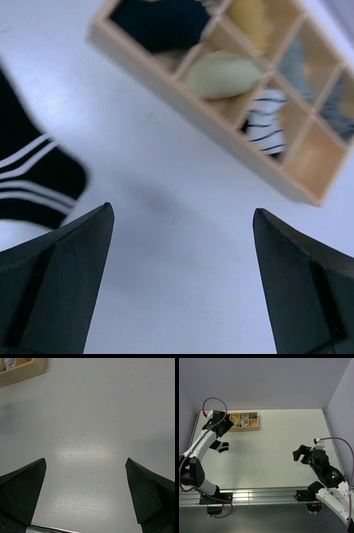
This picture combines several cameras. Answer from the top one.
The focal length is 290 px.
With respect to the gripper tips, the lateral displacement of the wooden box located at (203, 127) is 1.3 centimeters to the right.
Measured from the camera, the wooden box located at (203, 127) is 31.7 centimeters away.
